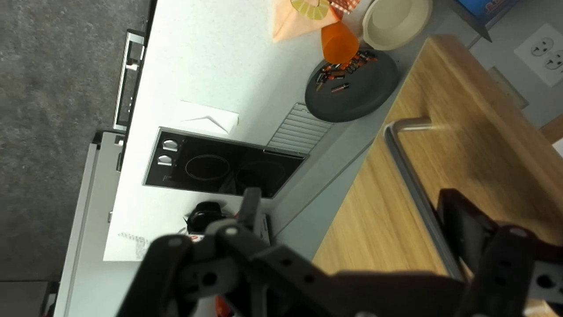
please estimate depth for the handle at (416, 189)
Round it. Roughly 0.16 meters.
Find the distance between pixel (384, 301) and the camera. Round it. About 0.09 meters.
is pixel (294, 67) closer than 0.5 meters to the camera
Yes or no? no
